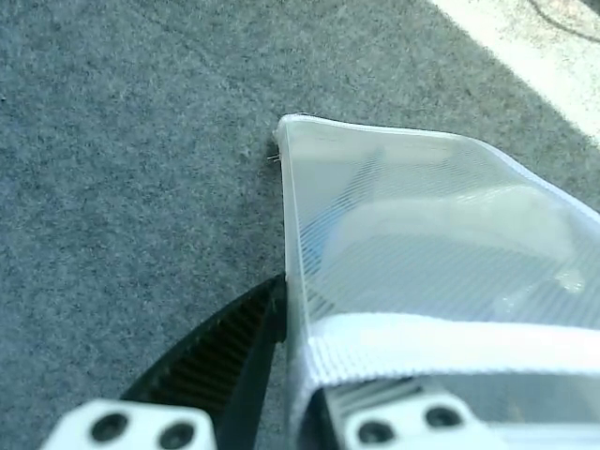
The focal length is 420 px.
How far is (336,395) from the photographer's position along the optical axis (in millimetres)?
87

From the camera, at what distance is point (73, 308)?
278 millimetres

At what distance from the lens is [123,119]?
0.28 m

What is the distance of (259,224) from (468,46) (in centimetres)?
18.0

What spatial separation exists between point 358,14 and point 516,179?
0.15m

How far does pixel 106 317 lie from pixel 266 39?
21.0 centimetres

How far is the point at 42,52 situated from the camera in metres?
0.28

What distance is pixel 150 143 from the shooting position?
27.8 cm

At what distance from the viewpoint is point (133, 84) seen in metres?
0.28

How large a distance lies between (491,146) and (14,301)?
32.8 centimetres

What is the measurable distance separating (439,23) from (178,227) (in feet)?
0.71

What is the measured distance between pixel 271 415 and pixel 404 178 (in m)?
0.17

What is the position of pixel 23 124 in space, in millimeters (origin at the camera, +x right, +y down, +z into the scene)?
(-180, -67, 278)

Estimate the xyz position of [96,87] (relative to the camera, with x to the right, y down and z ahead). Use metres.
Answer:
(-0.133, -0.091, 0.279)

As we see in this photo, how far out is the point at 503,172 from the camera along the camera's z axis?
26.5cm

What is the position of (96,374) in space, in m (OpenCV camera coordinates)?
(-0.133, 0.097, 0.278)

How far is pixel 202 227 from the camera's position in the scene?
0.28 m

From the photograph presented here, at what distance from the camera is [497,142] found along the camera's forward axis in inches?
10.96
